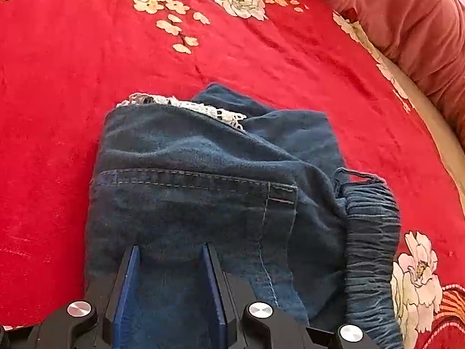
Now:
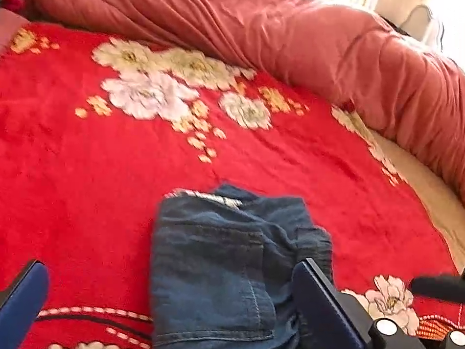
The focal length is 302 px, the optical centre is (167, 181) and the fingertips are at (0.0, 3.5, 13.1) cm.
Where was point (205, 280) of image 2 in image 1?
[190, 275]
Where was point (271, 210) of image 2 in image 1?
[289, 130]
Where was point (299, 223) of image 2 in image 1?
[330, 157]
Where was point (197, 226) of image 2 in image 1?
[174, 172]
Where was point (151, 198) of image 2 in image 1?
[96, 107]
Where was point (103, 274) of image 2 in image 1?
[13, 255]
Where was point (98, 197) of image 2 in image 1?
[11, 111]
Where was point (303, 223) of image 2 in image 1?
[333, 156]
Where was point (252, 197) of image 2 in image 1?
[259, 109]
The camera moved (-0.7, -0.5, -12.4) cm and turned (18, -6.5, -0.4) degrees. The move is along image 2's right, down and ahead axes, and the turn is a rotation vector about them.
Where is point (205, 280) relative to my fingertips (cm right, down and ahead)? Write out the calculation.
Same point in image 1: (190, 275)
Lens distortion: small
With the camera's turn undone = (190, 275) rotated by (-18, 6.5, 0.4) degrees = (231, 398)
Disparity in y = 398 - 280 = 118 px
Pixels from centre = 398 - 181 = 217 px
Depth = (focal length · move down - pixels from centre · move ahead) / disparity = (302 · (-0.5) - 217 · (-12.4)) / 118 = (-151 - (-2690.8)) / 118 = 2539.8 / 118 = 21.5 cm
Right of the camera ≈ 2.8 cm
Down from the camera ≈ 7.4 cm
Offset = (right, down, depth) - fingertips = (2.8, 7.4, 21.5) - (0.0, 3.5, 13.1) = (2.8, 3.9, 8.4) cm
If I closed now, would that point be between the fingertips? no
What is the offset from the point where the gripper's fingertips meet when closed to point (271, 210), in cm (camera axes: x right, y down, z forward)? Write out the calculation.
Same point in image 1: (289, 130)
Lens distortion: small
With the camera's turn undone = (289, 130) rotated by (-18, 6.5, 0.4) degrees = (331, 227)
Disparity in x = 331 - 271 = 60 px
Pixels from centre = 331 - 167 = 164 px
Depth = (focal length · move right - pixels from centre · move ahead) / disparity = (302 · (-0.7) - 164 · (-12.4)) / 60 = (-211.4 - (-2033.6)) / 60 = 1822.2 / 60 = 30.4 cm
Right of the camera ≈ 10.9 cm
Down from the camera ≈ 3.0 cm
Offset = (right, down, depth) - fingertips = (10.9, 3.0, 30.4) - (0.0, 3.5, 13.1) = (10.9, -0.5, 17.3) cm
If I closed now, would that point be between the fingertips? no
